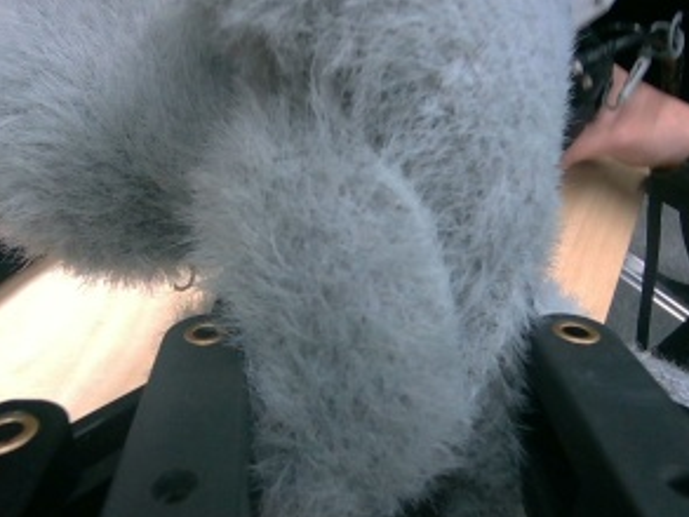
what is distance of the point at x=27, y=149 to the camera
No need to be exact. Reply in plain English.
=> Somewhere near 84 millimetres.
Is distance camera to the point at x=238, y=245 smaller than 30 millimetres? Answer yes or no.
=> No
What's the depth to the point at x=365, y=285? No need to be exact. Reply in plain English.
=> Close to 68 millimetres.
depth of the point at x=255, y=149
No need to be exact. Reply in plain English.
=> Somewhere near 73 millimetres.
